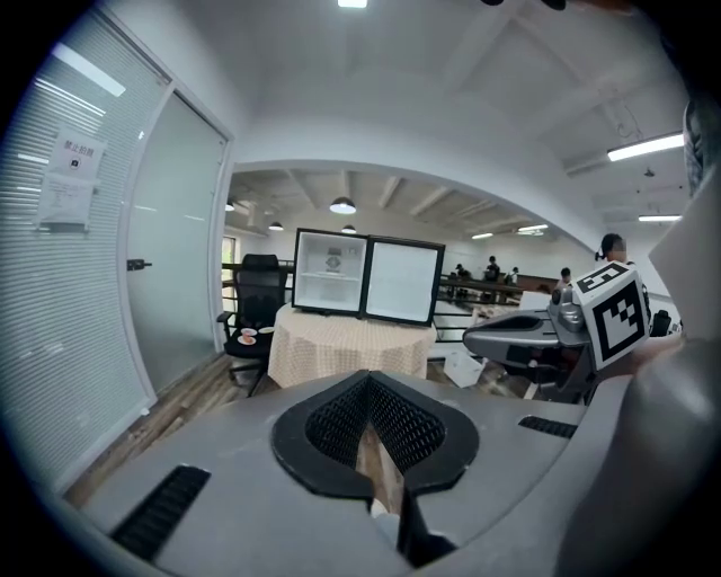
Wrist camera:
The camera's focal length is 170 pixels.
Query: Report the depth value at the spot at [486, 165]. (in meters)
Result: 1.57
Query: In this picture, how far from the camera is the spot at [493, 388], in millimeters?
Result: 1352
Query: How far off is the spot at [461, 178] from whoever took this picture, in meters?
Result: 1.61
